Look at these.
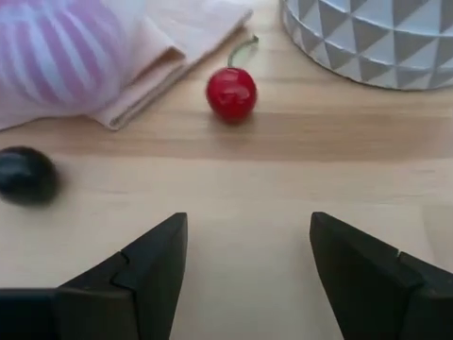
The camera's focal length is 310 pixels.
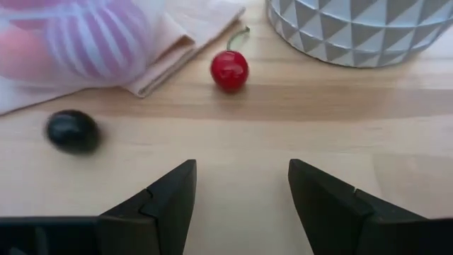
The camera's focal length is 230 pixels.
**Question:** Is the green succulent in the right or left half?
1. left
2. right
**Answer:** 2.

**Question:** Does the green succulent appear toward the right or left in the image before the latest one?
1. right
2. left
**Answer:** 1.

